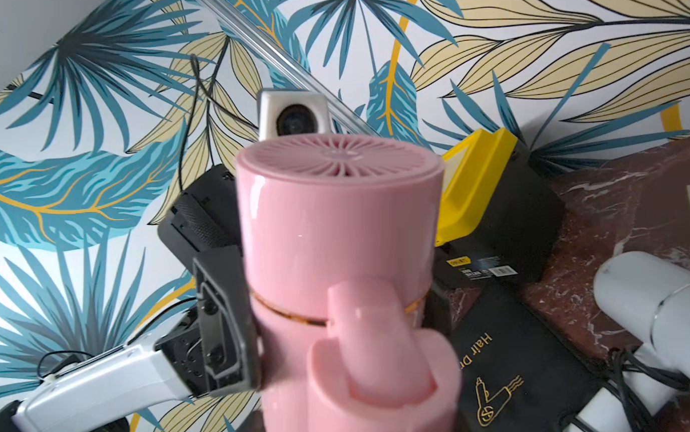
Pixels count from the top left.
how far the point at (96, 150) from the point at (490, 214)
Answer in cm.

79.3 cm.

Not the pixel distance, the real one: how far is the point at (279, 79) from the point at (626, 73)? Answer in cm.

70.8 cm.

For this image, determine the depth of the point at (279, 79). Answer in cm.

87.9 cm.

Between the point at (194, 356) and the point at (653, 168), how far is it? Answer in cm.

55.7 cm.

